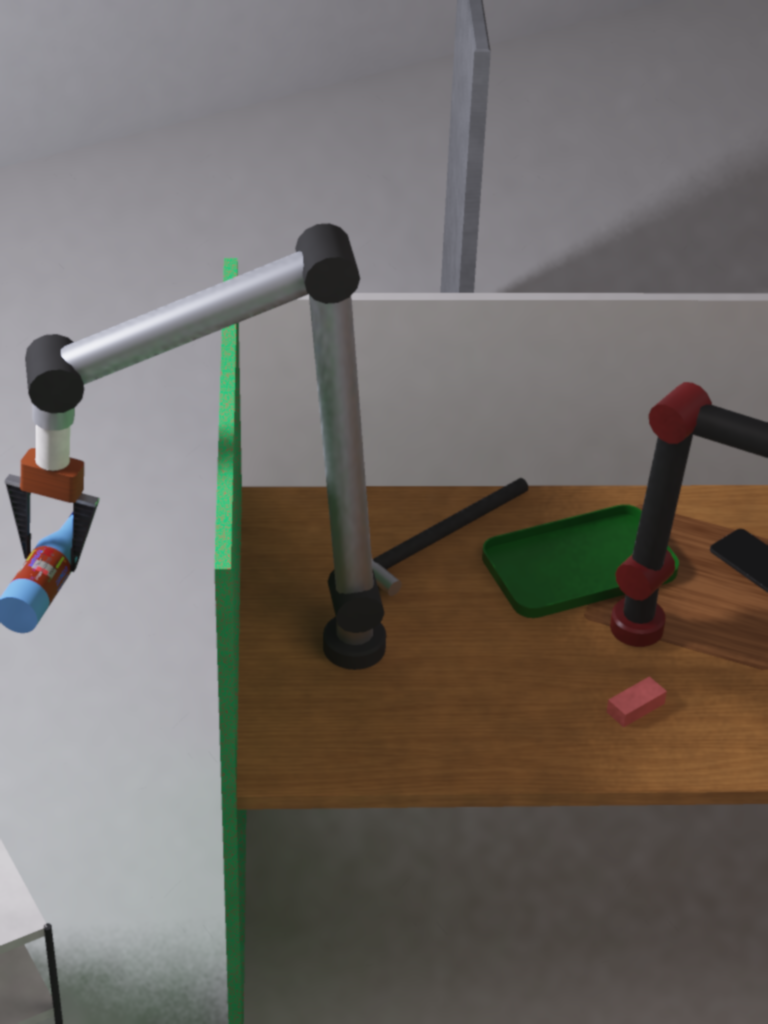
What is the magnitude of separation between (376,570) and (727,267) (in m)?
2.11

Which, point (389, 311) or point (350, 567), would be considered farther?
point (389, 311)

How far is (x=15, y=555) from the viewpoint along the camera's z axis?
13.692 ft

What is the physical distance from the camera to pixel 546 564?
3233 millimetres

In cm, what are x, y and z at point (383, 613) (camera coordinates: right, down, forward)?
(-0.1, 14.4, 299.6)

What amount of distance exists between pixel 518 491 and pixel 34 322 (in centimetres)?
178.1

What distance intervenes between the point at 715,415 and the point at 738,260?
7.486 feet

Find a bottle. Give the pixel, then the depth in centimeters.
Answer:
[37,581], 279.9 centimeters

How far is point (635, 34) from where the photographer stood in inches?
230.69

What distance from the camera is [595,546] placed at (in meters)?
3.27

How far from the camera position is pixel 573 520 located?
3294 mm

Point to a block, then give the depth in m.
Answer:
(636,701), 2.988 m

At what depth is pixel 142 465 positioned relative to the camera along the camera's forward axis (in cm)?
439.3

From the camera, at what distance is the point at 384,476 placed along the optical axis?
3.76 m

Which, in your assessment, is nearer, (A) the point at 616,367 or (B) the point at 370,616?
(B) the point at 370,616

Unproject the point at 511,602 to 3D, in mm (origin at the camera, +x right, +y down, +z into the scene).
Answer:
(190, 135, 3161)

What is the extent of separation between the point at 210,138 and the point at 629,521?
2423 millimetres

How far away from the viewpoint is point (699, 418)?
2831 millimetres

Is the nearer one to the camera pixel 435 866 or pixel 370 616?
pixel 370 616
